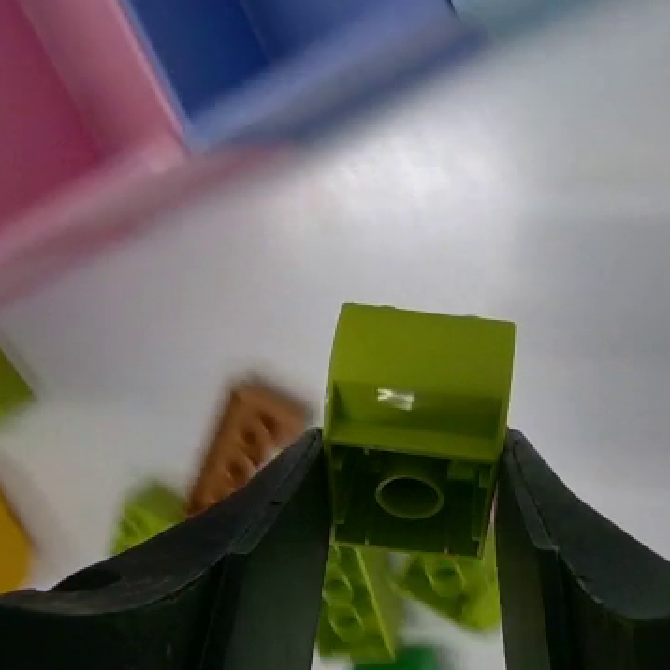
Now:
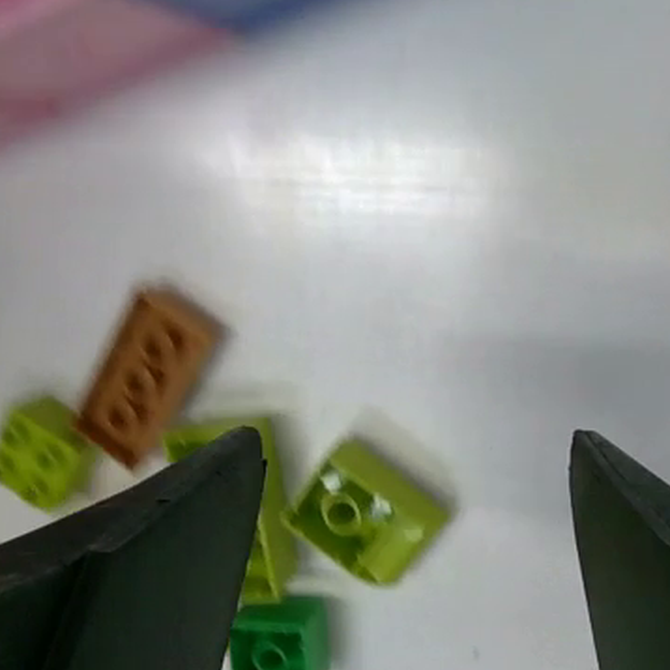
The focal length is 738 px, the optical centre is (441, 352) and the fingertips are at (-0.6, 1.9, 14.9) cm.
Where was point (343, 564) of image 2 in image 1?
[449, 617]
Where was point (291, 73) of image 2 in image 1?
[348, 166]
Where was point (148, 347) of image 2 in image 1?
[245, 435]
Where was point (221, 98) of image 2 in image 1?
[285, 196]
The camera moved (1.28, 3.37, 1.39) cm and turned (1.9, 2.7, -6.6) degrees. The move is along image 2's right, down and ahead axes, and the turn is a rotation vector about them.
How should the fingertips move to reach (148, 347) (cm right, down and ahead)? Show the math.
In image 1: (245, 435)
Lens distortion: small
Without the rotation = (245, 435) rotated by (-1.9, -2.7, 6.6) degrees = (197, 436)
Shift in y = 436 − 347 = 89 px
Pixels from centre = 436 − 352 = 84 px
Depth = (focal length × move down − pixels from centre × move ahead) ÷ shift = (738 × 3.37 − 84 × 1.39) ÷ 89 = (2487.06 − 116.76) ÷ 89 = 2370.3 ÷ 89 = 26.6 cm
Right of the camera = (x − centre x) × depth ÷ focal length = (148 − 441) × 26.6 ÷ 738 = -10.6 cm
Down from the camera = (y − centre y) × depth ÷ focal length = (347 − 352) × 26.6 ÷ 738 = -0.2 cm
From the fingertips = (right, down, depth) − fingertips = (-10.6, -0.2, 26.6) − (-0.6, 1.9, 14.9) = (-10.0, -2.1, 11.7) cm
Would closing now pinch that exact spot? no
